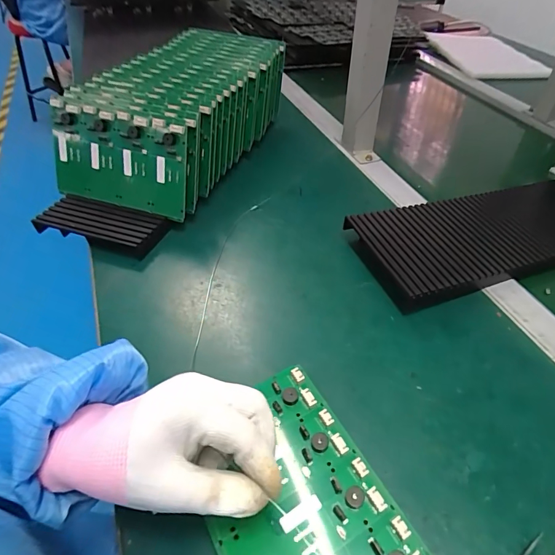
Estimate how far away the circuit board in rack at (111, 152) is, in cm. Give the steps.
Edges: (55, 143), (186, 173)
Physical span ≈ 16.4 cm
Span in the image = √((186 − 55)² + (173 − 143)²) = 134 px
Focal length ≈ 390 px
Depth = focal length × physical span / span in the image = 390 × 16.4 / 134 = 47.7 cm
